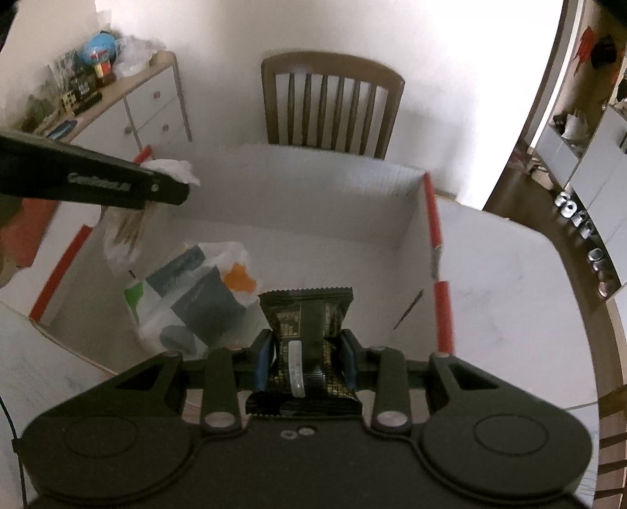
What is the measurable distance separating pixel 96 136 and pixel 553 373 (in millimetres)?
869

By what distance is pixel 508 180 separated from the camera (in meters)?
1.548

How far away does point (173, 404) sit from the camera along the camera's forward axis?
68 mm

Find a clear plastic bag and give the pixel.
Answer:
[196,290]

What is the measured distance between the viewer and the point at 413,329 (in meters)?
0.182

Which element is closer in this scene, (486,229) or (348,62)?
(486,229)

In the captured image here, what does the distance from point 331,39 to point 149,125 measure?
0.578 meters

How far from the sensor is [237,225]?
321 millimetres

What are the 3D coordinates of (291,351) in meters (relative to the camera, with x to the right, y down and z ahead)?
(-0.007, 0.031, 0.117)

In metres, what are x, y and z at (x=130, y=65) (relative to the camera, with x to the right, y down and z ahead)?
(-0.519, -0.607, 0.581)

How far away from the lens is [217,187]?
289 millimetres

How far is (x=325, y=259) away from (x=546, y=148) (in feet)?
8.028

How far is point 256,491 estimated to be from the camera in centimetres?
3.9

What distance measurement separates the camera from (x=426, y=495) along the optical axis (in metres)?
0.036

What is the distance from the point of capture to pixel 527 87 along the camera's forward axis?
58.5cm

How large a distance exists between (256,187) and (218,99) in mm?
794

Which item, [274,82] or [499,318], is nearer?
[499,318]

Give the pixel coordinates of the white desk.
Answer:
(510, 294)

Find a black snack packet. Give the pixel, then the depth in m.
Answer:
(310, 333), 0.122 m

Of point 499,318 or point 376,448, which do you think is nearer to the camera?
point 376,448
